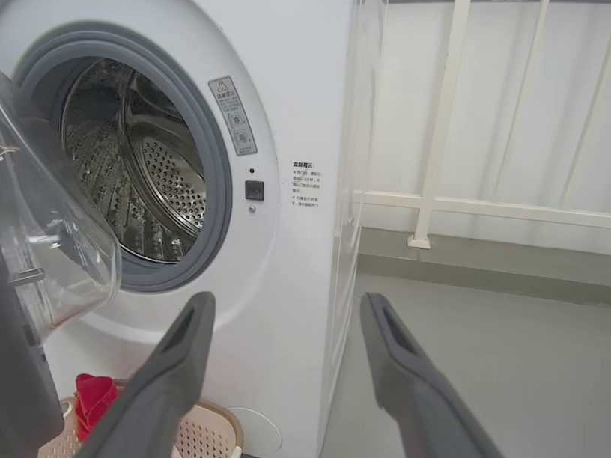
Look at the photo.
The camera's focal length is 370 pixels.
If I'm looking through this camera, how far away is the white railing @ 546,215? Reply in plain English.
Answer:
About 47.1 in from the camera.
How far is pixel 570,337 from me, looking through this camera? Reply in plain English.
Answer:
37.9 in, roughly.
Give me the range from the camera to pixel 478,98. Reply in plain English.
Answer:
Maybe 47.5 in.
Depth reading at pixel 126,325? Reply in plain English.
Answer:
It's 21.1 in away.
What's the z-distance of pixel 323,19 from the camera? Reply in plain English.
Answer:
Close to 13.2 in.
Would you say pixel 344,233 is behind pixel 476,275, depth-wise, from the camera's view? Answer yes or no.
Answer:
No.
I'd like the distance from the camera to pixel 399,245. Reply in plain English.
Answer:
Estimated at 50.4 in.
